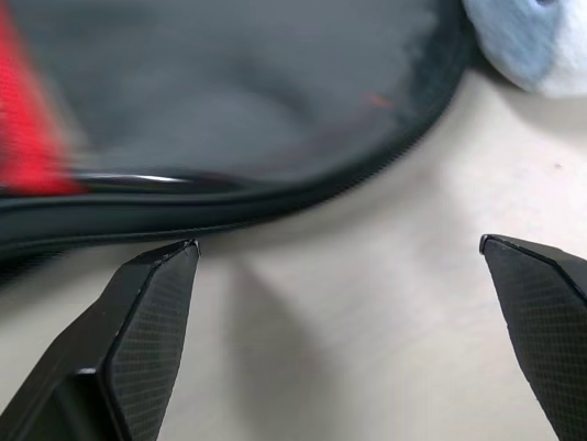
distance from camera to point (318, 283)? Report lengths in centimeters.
I'd say 14.1 cm.
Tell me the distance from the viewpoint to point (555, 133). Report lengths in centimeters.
Approximately 17.7 cm.
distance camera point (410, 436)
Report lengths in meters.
Estimated at 0.129 m.
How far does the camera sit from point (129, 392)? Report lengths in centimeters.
About 6.5 cm from the camera.
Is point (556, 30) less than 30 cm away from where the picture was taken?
Yes
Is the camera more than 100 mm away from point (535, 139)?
Yes
